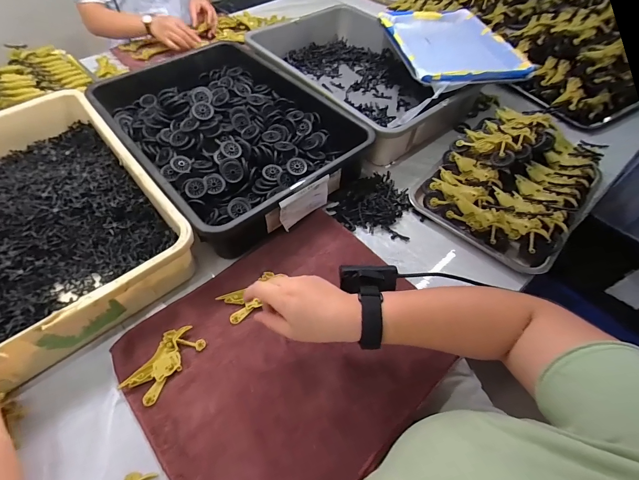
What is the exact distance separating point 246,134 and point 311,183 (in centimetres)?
20.0

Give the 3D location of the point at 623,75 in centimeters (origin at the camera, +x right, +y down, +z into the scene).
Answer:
(71.1, -38.5, 76.0)

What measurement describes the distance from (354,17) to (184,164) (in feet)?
2.340

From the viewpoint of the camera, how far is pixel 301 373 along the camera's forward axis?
0.432m

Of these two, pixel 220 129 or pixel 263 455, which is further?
pixel 220 129

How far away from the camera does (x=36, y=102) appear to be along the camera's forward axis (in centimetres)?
65.4

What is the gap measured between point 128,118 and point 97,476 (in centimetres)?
63.0

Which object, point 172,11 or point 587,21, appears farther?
point 172,11

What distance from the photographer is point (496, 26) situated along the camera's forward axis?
0.948 metres

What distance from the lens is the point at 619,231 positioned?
765mm

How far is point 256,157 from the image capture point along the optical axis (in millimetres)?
606

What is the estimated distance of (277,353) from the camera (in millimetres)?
448

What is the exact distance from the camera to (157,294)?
0.487 metres

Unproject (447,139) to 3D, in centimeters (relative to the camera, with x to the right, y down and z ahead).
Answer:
(28.3, -22.1, 71.9)

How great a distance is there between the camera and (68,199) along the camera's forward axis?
1.762 ft

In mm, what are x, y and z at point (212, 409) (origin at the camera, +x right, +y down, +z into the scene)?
(-135, 214, 411)

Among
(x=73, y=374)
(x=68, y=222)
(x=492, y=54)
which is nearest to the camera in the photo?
(x=73, y=374)

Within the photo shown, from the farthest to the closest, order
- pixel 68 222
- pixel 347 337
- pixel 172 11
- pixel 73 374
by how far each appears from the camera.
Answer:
pixel 172 11, pixel 68 222, pixel 73 374, pixel 347 337

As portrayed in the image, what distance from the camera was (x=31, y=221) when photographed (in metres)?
0.505

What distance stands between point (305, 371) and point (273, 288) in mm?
145

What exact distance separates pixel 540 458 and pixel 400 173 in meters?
0.559

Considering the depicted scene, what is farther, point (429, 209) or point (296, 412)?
point (429, 209)

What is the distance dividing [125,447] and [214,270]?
0.838 feet
